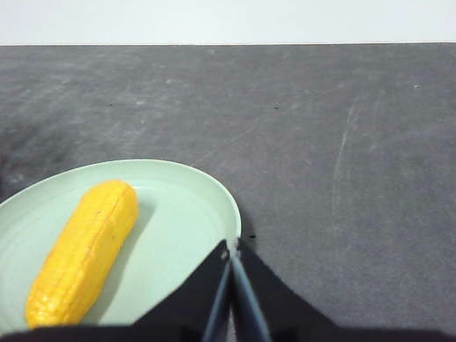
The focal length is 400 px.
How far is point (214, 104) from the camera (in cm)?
53.9
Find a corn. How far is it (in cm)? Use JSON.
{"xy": [84, 252], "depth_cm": 25.4}
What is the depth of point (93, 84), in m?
0.626
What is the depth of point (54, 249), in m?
0.257
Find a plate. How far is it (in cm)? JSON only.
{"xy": [199, 219], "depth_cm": 32.6}
